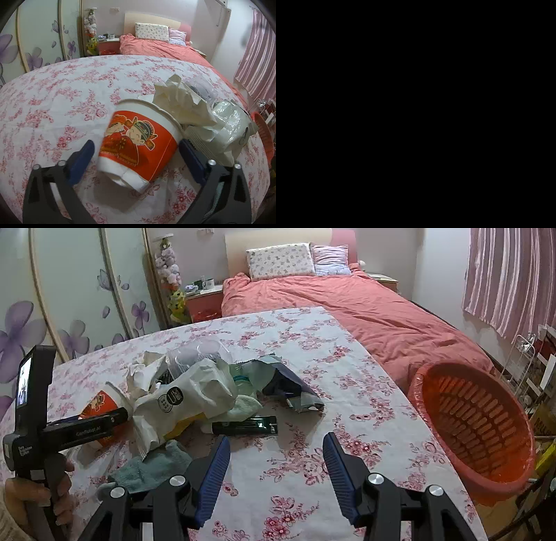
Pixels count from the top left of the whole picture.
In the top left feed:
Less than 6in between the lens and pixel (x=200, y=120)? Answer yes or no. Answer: Yes
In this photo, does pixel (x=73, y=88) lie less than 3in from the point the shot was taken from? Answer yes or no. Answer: No
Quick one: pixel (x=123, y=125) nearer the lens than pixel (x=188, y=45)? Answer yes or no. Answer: Yes
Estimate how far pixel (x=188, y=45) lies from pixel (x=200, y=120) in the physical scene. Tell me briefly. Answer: Close to 95.8in.
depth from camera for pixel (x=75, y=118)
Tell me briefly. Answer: Its depth is about 5.8in.
